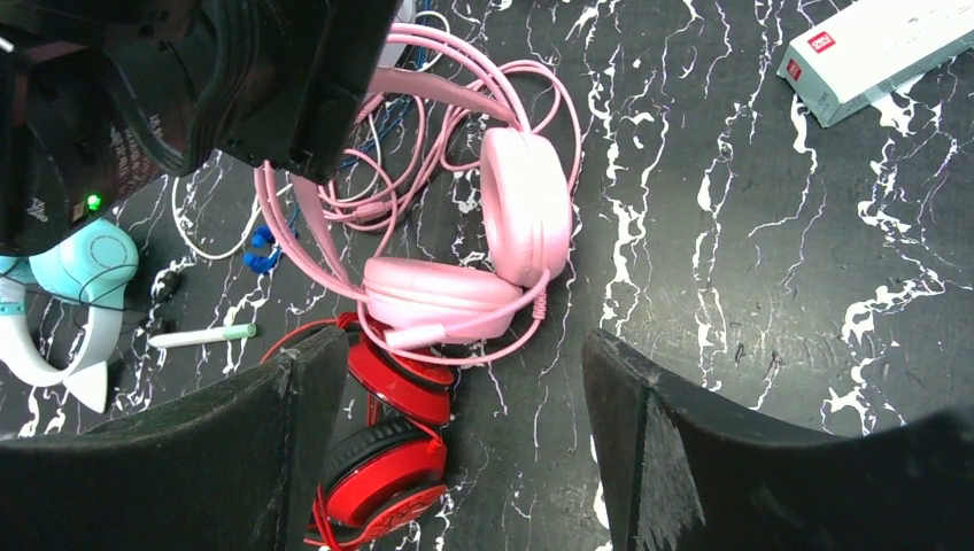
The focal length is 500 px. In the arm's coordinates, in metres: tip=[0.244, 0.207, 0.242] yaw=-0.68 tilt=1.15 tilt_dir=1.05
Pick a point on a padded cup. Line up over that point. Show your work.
Padded cup: pixel (522, 175)
Going straight down, the gripper lands at: (584, 376)
Error right in the picture ≈ -0.009 m
Error up in the picture ≈ 0.106 m
Picture right, in the arm's axes = (cos(yaw), sin(yaw)) = (cos(-0.68), sin(-0.68)) = (0.778, -0.629)
Picture up, in the arm's axes = (-sin(yaw), cos(yaw)) = (0.629, 0.778)
Move = error right × picture right + error up × picture up = -0.009 × (0.778, -0.629) + 0.106 × (0.629, 0.778) = (0.060, 0.088) m
Target = tip + move = (0.244, 0.207) + (0.060, 0.088) = (0.304, 0.295) m
Length of the move = √(0.060² + 0.088²) = 0.107 m
Lined up before moving (within 0.02 m)? 0.107 ≥ 0.02, so no
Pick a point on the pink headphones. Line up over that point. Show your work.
Pink headphones: pixel (445, 304)
Going straight down, the gripper lands at: (584, 376)
Error right in the picture ≈ -0.062 m
Error up in the picture ≈ 0.039 m
Picture right, in the arm's axes = (cos(yaw), sin(yaw)) = (cos(-0.68), sin(-0.68)) = (0.778, -0.629)
Picture up, in the arm's axes = (-sin(yaw), cos(yaw)) = (0.629, 0.778)
Move = error right × picture right + error up × picture up = -0.062 × (0.778, -0.629) + 0.039 × (0.629, 0.778) = (-0.024, 0.069) m
Target = tip + move = (0.244, 0.207) + (-0.024, 0.069) = (0.220, 0.276) m
Length of the move = √((-0.024)² + 0.069²) = 0.073 m
Lined up before moving (within 0.02 m)? 0.073 ≥ 0.02, so no
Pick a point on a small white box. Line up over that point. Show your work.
Small white box: pixel (883, 40)
Going straight down, the gripper lands at: (584, 376)
Error right in the picture ≈ 0.205 m
Error up in the picture ≈ 0.198 m
Picture right, in the arm's axes = (cos(yaw), sin(yaw)) = (cos(-0.68), sin(-0.68)) = (0.778, -0.629)
Picture up, in the arm's axes = (-sin(yaw), cos(yaw)) = (0.629, 0.778)
Move = error right × picture right + error up × picture up = 0.205 × (0.778, -0.629) + 0.198 × (0.629, 0.778) = (0.284, 0.025) m
Target = tip + move = (0.244, 0.207) + (0.284, 0.025) = (0.528, 0.232) m
Length of the move = √(0.284² + 0.025²) = 0.285 m
Lined up before moving (within 0.02 m)? 0.285 ≥ 0.02, so no
